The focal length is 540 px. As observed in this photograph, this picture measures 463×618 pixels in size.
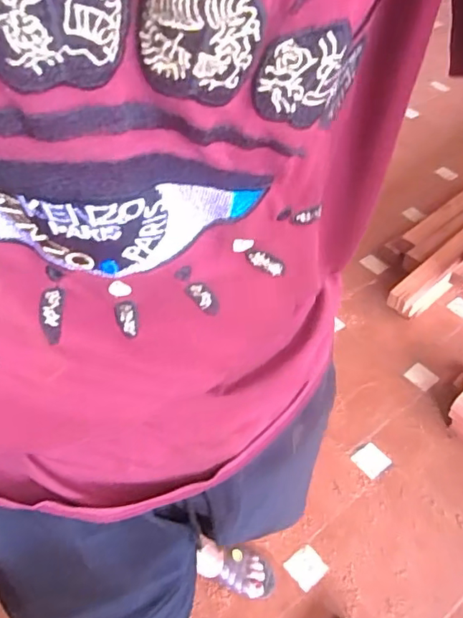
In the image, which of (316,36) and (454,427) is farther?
(454,427)

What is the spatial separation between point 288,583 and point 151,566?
0.80 metres

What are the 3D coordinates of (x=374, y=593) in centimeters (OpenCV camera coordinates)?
(30.8, 61.2, 110.2)

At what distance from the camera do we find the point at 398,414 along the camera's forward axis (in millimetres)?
1412

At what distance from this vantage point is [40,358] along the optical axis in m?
0.24

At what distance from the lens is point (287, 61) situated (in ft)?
0.53

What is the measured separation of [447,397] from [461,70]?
133.2 centimetres

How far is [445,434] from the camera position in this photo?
1.33 meters

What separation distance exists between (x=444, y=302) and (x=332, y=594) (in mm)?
952

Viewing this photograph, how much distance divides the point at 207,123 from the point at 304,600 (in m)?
1.15

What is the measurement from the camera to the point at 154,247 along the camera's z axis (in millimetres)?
216

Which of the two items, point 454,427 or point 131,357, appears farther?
point 454,427

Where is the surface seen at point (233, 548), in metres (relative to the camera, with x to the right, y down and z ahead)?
(0.004, 0.513, 1.118)

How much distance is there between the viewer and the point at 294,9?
0.15 metres

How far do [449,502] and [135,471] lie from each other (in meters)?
1.09

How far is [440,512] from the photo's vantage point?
3.972ft

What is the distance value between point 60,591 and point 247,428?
0.19 metres

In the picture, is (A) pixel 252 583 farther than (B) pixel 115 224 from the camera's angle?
Yes

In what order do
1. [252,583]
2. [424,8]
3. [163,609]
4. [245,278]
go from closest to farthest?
[424,8], [245,278], [163,609], [252,583]

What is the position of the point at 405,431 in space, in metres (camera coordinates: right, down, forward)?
(0.454, 0.321, 1.365)

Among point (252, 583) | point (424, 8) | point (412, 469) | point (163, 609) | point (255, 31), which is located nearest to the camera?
point (255, 31)

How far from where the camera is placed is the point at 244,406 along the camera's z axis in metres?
0.39

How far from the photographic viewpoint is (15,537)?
38.1cm
